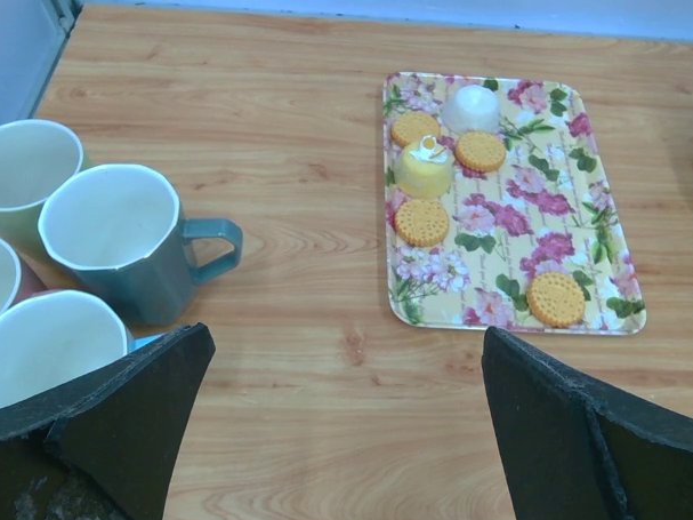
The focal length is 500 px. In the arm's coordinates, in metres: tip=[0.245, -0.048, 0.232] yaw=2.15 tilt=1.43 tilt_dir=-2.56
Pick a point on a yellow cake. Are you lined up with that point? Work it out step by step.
Yellow cake: pixel (425, 162)
Going straight down, the gripper lands at: (327, 470)
Gap right in the picture ≈ 0.080 m
Gap up in the picture ≈ 0.255 m
Picture right, in the arm's axes = (cos(yaw), sin(yaw)) = (cos(2.15), sin(2.15)) = (-0.547, 0.837)
Picture up, in the arm's axes = (-sin(yaw), cos(yaw)) = (-0.837, -0.547)
Move = gap right × picture right + gap up × picture up = 0.080 × (-0.547, 0.837) + 0.255 × (-0.837, -0.547) = (-0.257, -0.073) m
Goal = tip + move = (0.245, -0.048) + (-0.257, -0.073) = (-0.012, -0.121) m
Distance to move = √((-0.257)² + (-0.073)²) = 0.267 m
Lined up (within 0.02 m)? 0.267 ≥ 0.02, so no
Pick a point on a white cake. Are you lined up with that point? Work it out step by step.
White cake: pixel (472, 109)
Going straight down, the gripper lands at: (327, 470)
Gap right in the picture ≈ 0.133 m
Gap up in the picture ≈ 0.333 m
Picture right, in the arm's axes = (cos(yaw), sin(yaw)) = (cos(2.15), sin(2.15)) = (-0.547, 0.837)
Picture up, in the arm's axes = (-sin(yaw), cos(yaw)) = (-0.837, -0.547)
Move = gap right × picture right + gap up × picture up = 0.133 × (-0.547, 0.837) + 0.333 × (-0.837, -0.547) = (-0.351, -0.071) m
Goal = tip + move = (0.245, -0.048) + (-0.351, -0.071) = (-0.106, -0.119) m
Distance to move = √((-0.351)² + (-0.071)²) = 0.358 m
Lined up (within 0.02 m)? 0.358 ≥ 0.02, so no
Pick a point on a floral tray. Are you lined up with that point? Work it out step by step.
Floral tray: pixel (536, 225)
Going straight down, the gripper lands at: (327, 470)
Gap right in the picture ≈ 0.186 m
Gap up in the picture ≈ 0.214 m
Picture right, in the arm's axes = (cos(yaw), sin(yaw)) = (cos(2.15), sin(2.15)) = (-0.547, 0.837)
Picture up, in the arm's axes = (-sin(yaw), cos(yaw)) = (-0.837, -0.547)
Move = gap right × picture right + gap up × picture up = 0.186 × (-0.547, 0.837) + 0.214 × (-0.837, -0.547) = (-0.281, 0.039) m
Goal = tip + move = (0.245, -0.048) + (-0.281, 0.039) = (-0.036, -0.009) m
Distance to move = √((-0.281)² + 0.039²) = 0.284 m
Lined up (within 0.02 m)? 0.284 ≥ 0.02, so no
